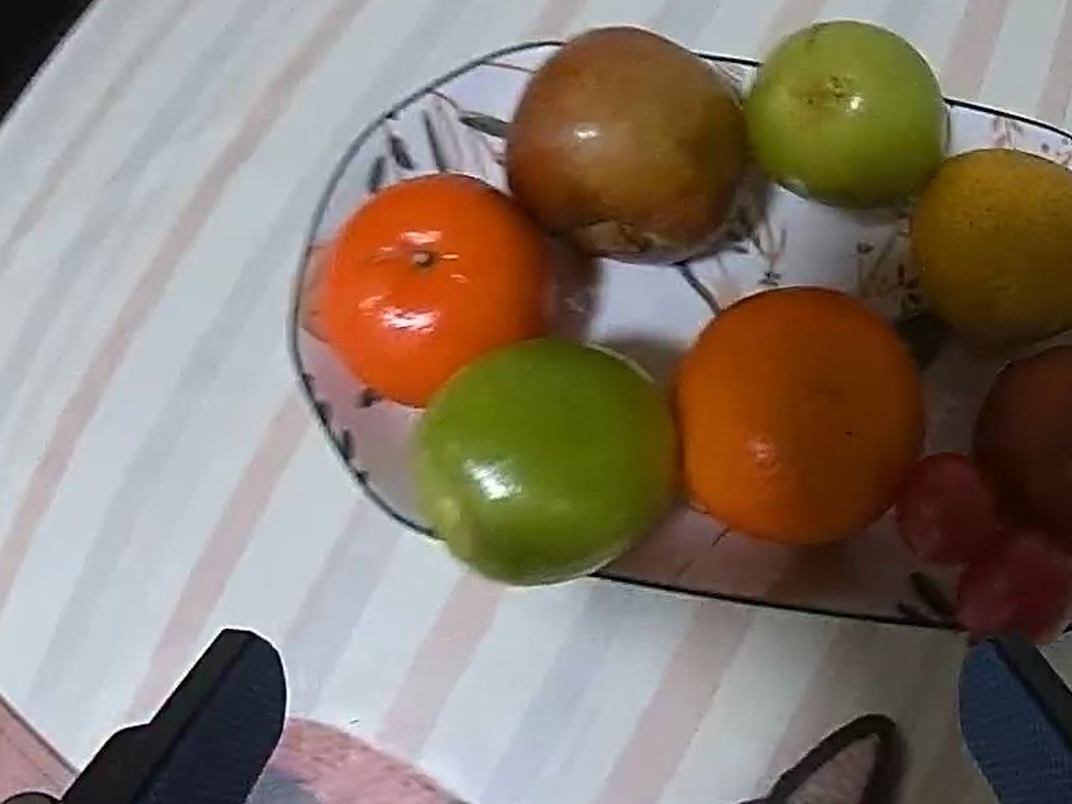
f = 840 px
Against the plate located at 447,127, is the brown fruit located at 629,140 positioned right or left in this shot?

Right.

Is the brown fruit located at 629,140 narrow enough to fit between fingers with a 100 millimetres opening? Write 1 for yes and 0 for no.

1

